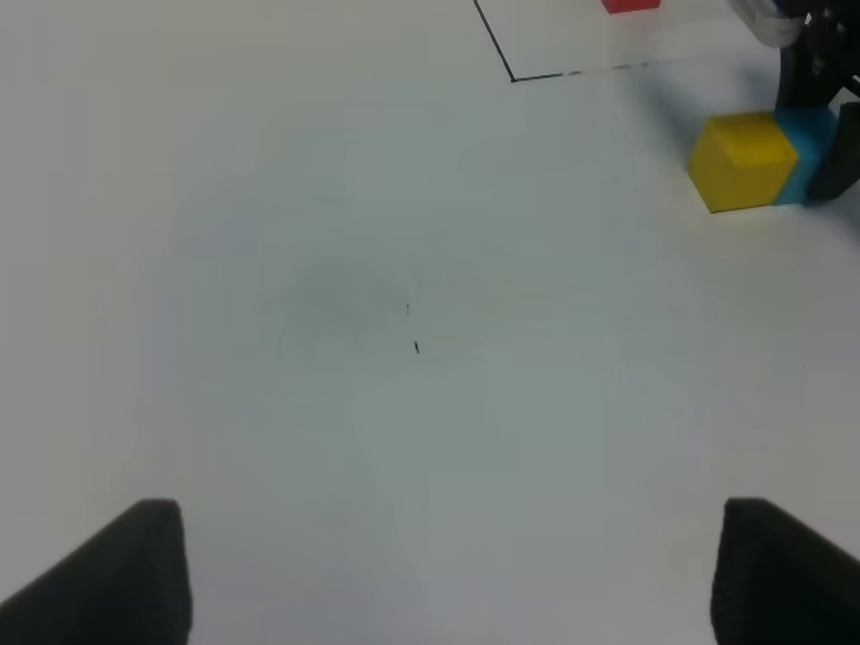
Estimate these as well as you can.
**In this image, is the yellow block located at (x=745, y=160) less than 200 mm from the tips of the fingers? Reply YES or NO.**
NO

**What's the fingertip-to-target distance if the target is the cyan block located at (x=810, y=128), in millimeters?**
approx. 415 mm

